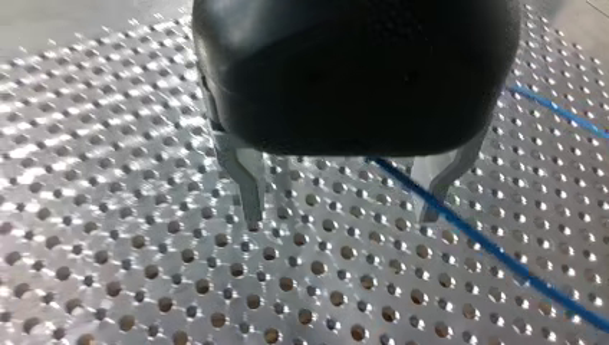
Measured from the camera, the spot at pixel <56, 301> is 22.0 cm away.
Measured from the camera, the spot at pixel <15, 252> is 23.2 cm away.
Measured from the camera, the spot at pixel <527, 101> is 33.7 cm away.
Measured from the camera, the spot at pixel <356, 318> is 23.1 cm away.
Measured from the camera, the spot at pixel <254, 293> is 23.3 cm away.
